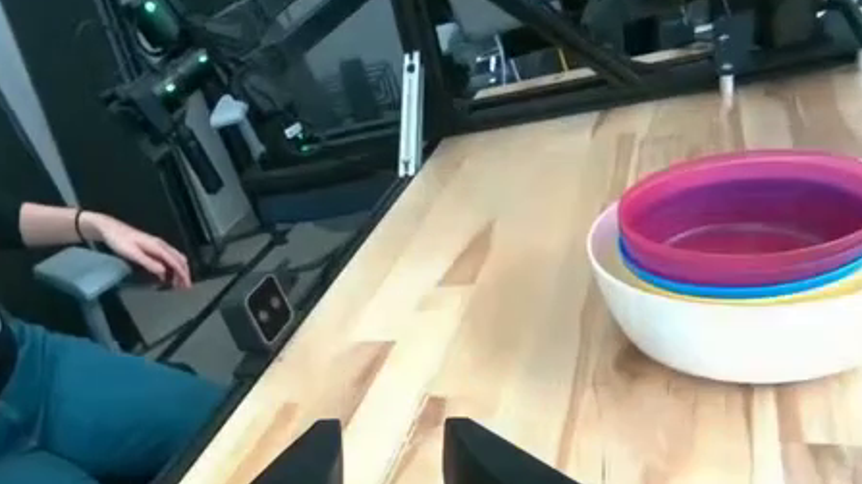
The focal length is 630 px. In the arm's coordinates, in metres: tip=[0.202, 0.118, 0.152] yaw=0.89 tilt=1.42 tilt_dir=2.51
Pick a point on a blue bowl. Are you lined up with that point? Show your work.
Blue bowl: pixel (799, 286)
Spot straight below the gripper: below the picture
Gap right in the picture ≈ 0.166 m
Gap up in the picture ≈ 0.165 m
Picture right, in the arm's axes = (cos(yaw), sin(yaw)) = (cos(0.89), sin(0.89)) = (0.629, 0.777)
Picture up, in the arm's axes = (-sin(yaw), cos(yaw)) = (-0.777, 0.629)
Move = gap right × picture right + gap up × picture up = 0.166 × (0.629, 0.777) + 0.165 × (-0.777, 0.629) = (-0.024, 0.233) m
Goal = tip + move = (0.202, 0.118) + (-0.024, 0.233) = (0.178, 0.351) m
Length of the move = √((-0.024)² + 0.233²) = 0.234 m
Lined up (within 0.02 m)? 0.234 ≥ 0.02, so no
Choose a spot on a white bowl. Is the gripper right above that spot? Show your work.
White bowl: pixel (795, 342)
Spot straight below the gripper: below the picture
Gap right in the picture ≈ 0.156 m
Gap up in the picture ≈ 0.151 m
Picture right, in the arm's axes = (cos(yaw), sin(yaw)) = (cos(0.89), sin(0.89)) = (0.629, 0.777)
Picture up, in the arm's axes = (-sin(yaw), cos(yaw)) = (-0.777, 0.629)
Move = gap right × picture right + gap up × picture up = 0.156 × (0.629, 0.777) + 0.151 × (-0.777, 0.629) = (-0.019, 0.216) m
Goal = tip + move = (0.202, 0.118) + (-0.019, 0.216) = (0.183, 0.334) m
Length of the move = √((-0.019)² + 0.216²) = 0.217 m
Lined up (within 0.02 m)? 0.217 ≥ 0.02, so no
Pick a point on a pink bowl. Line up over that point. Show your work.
Pink bowl: pixel (760, 216)
Spot straight below the gripper: below the picture
Gap right in the picture ≈ 0.203 m
Gap up in the picture ≈ 0.261 m
Picture right, in the arm's axes = (cos(yaw), sin(yaw)) = (cos(0.89), sin(0.89)) = (0.629, 0.777)
Picture up, in the arm's axes = (-sin(yaw), cos(yaw)) = (-0.777, 0.629)
Move = gap right × picture right + gap up × picture up = 0.203 × (0.629, 0.777) + 0.261 × (-0.777, 0.629) = (-0.075, 0.322) m
Goal = tip + move = (0.202, 0.118) + (-0.075, 0.322) = (0.127, 0.440) m
Length of the move = √((-0.075)² + 0.322²) = 0.331 m
Lined up before moving (within 0.02 m)? 0.331 ≥ 0.02, so no
